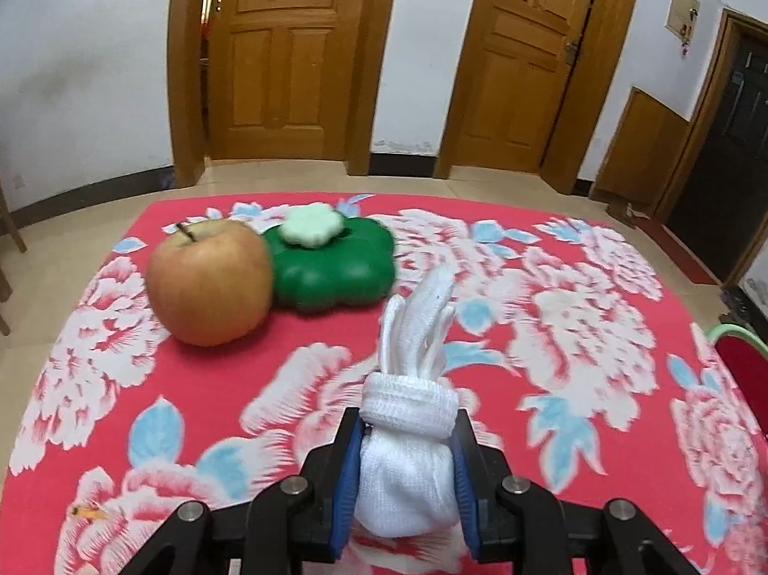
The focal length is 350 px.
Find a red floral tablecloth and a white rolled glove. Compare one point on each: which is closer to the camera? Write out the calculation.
Red floral tablecloth: at (586, 316), depth ≈ 24.6 cm
White rolled glove: at (406, 454), depth ≈ 9.8 cm
Compare the depths: 9.8 < 24.6
Closer: white rolled glove
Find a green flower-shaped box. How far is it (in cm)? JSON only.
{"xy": [330, 269], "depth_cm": 19.7}
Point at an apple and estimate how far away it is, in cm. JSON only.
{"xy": [208, 284], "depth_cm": 13.9}
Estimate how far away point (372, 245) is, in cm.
21.6
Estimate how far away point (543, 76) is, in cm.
164.9
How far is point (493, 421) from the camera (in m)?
0.17
